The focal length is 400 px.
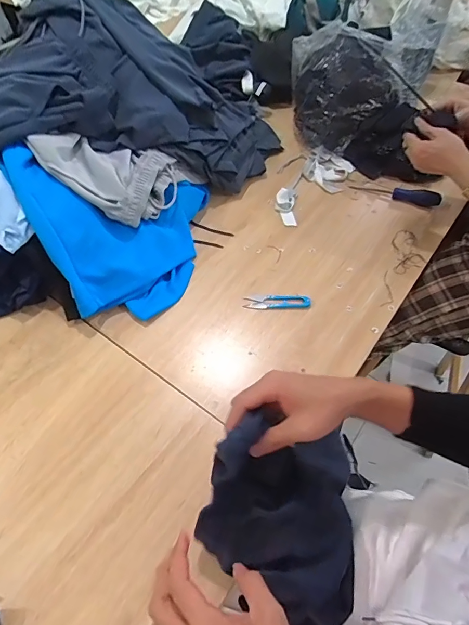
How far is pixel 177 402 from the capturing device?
25.03 inches

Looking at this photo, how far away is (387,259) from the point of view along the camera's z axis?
0.795 metres

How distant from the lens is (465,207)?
84.1 cm

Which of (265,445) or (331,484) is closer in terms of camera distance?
(265,445)

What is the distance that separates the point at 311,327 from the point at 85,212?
1.455 ft

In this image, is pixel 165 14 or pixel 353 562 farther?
pixel 165 14

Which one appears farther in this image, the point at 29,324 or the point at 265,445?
the point at 29,324

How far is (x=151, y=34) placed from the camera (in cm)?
83.3

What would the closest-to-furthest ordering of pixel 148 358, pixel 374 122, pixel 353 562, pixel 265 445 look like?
pixel 265 445 < pixel 353 562 < pixel 148 358 < pixel 374 122

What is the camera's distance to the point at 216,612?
36.1cm

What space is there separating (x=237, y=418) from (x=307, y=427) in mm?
76

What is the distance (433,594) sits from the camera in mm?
455

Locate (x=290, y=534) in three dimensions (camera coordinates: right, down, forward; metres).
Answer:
(0.066, 0.260, 0.471)

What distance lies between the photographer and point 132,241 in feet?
2.427

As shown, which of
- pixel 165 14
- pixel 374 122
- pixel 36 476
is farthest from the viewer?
pixel 165 14

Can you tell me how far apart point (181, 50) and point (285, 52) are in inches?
14.52

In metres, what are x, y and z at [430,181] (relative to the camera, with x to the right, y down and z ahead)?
(0.434, -0.289, 0.891)

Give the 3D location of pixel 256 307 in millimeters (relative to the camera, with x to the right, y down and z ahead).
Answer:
(40, -9, 738)

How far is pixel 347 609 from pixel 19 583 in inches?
16.10

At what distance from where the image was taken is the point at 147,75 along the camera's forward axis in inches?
31.71

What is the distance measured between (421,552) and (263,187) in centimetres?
73.9

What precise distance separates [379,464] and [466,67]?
51.54 inches

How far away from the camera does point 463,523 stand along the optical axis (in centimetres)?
50.5
